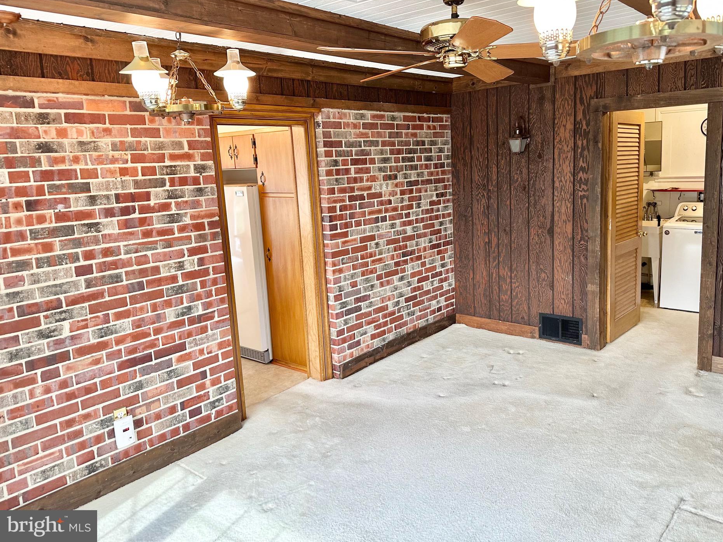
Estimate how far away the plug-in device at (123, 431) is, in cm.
304.6
